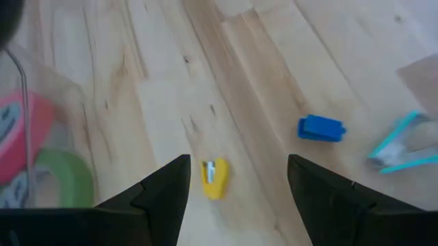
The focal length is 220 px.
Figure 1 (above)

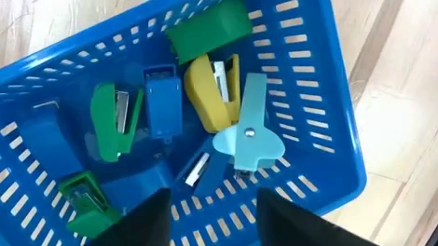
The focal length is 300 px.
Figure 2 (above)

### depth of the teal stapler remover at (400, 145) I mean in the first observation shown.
18.1 centimetres or so.

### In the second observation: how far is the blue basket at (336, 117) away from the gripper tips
The blue basket at (336, 117) is 6.7 centimetres away.

